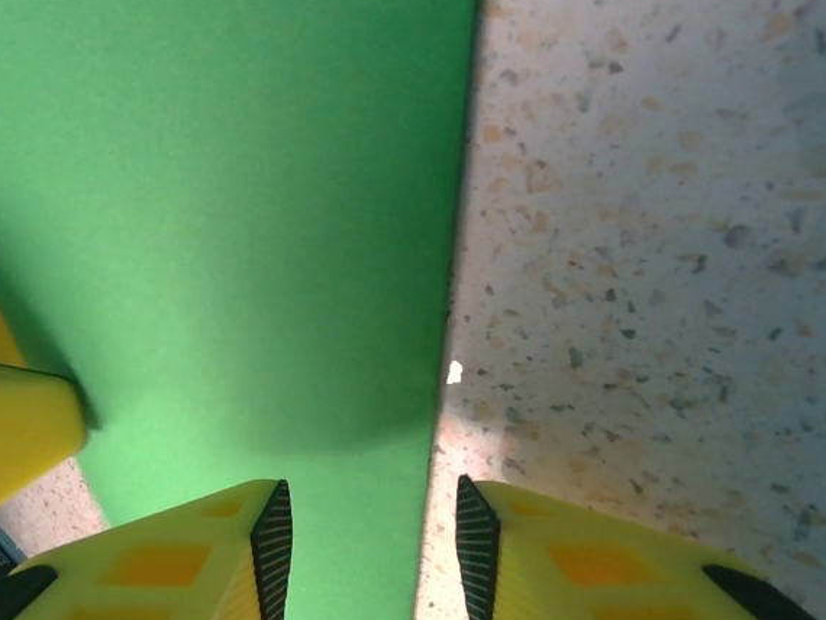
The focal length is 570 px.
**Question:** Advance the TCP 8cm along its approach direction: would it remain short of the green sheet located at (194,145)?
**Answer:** nope

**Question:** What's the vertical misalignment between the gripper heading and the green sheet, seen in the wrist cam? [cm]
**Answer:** up by 4.9

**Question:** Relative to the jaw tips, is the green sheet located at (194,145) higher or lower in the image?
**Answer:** higher

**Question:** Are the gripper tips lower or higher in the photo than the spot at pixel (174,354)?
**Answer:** lower

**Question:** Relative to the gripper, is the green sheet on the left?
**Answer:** yep

